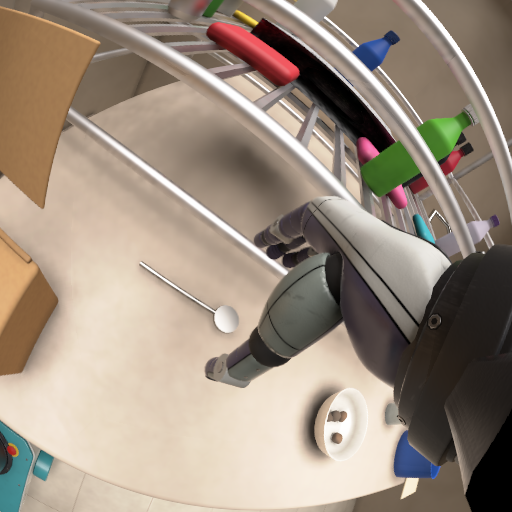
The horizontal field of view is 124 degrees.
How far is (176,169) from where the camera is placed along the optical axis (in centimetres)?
40.7

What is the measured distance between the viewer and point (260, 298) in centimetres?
40.5

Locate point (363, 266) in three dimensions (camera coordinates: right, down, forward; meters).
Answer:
(0.033, 0.003, 0.066)

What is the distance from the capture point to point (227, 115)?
1.946ft

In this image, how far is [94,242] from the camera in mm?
270

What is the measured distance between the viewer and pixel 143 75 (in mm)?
1127

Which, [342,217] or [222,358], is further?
[222,358]

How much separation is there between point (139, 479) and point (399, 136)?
46.0cm

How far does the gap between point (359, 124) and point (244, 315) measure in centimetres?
39.6

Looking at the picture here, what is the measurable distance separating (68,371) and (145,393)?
0.100 m

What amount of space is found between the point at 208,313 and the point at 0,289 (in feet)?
0.892

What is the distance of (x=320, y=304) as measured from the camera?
79 mm

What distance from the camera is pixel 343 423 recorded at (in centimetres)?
38.4

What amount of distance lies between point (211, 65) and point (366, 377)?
1.593 m

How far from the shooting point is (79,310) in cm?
22.7

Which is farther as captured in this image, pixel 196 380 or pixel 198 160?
pixel 198 160

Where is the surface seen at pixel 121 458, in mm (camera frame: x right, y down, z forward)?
(-162, 243, 175)

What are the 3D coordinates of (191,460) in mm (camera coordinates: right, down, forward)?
(-86, 271, 222)

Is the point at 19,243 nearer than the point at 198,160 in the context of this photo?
Yes

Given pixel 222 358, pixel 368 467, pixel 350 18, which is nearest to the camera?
pixel 222 358

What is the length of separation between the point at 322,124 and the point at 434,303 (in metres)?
0.382

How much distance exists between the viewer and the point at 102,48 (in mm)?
641

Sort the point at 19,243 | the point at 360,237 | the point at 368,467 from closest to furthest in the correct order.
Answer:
the point at 360,237, the point at 19,243, the point at 368,467
